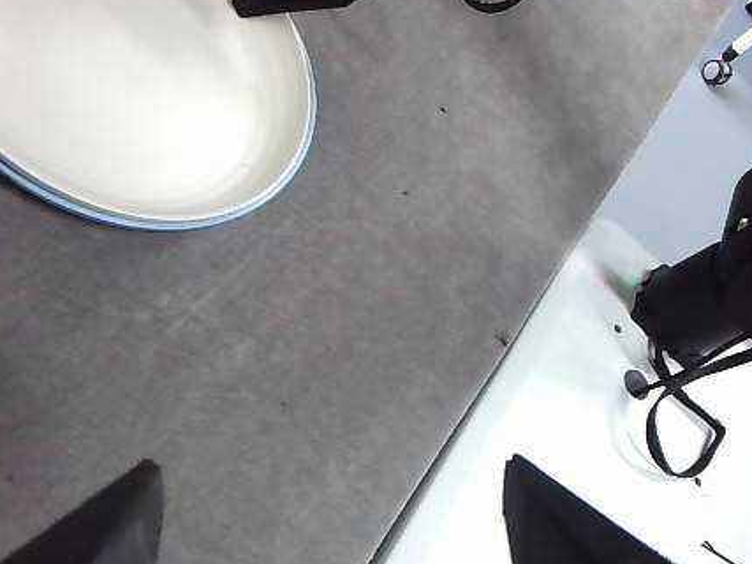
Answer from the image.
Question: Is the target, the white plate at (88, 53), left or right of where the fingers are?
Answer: left

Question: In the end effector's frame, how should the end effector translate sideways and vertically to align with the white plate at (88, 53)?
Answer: Left by 12.9 cm / up by 3.9 cm

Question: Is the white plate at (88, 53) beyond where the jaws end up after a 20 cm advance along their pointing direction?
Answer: Yes

